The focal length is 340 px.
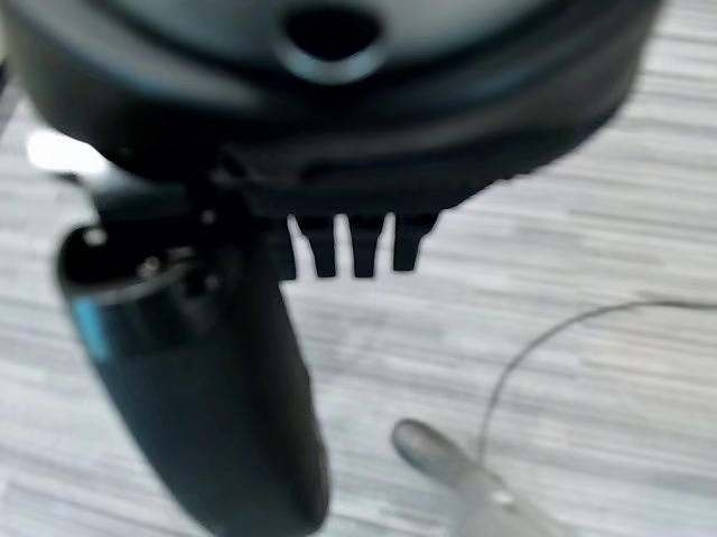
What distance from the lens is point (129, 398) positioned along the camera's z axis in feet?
0.184

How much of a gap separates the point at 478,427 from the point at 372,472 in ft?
0.645

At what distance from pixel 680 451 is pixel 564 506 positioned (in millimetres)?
202

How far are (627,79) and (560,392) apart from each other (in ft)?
2.087

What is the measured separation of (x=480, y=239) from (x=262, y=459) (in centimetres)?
65.2

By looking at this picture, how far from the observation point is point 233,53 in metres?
0.042

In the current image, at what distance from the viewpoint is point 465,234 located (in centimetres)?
66.4

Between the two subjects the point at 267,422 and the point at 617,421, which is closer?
the point at 267,422

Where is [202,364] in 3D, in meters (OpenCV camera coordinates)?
(-0.026, 0.014, 0.056)

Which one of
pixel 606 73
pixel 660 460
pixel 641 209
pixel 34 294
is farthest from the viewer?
pixel 34 294

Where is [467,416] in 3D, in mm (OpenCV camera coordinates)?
(188, 234, 579)

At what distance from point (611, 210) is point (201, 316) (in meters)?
0.783

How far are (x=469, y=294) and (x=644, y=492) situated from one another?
0.399m

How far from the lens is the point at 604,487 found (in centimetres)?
52.6

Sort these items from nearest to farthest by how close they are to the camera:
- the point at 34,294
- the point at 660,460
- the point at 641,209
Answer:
the point at 660,460 → the point at 641,209 → the point at 34,294

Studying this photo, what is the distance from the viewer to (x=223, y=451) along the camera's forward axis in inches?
2.52

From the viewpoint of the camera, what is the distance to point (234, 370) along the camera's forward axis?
60 mm

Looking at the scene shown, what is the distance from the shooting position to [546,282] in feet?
2.038

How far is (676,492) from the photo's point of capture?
0.509 metres

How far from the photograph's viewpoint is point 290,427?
7.2 centimetres

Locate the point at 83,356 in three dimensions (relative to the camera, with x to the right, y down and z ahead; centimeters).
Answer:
(-57.0, 15.9, 70.3)

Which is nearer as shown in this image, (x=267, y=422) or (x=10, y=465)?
(x=267, y=422)

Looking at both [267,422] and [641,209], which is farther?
[641,209]
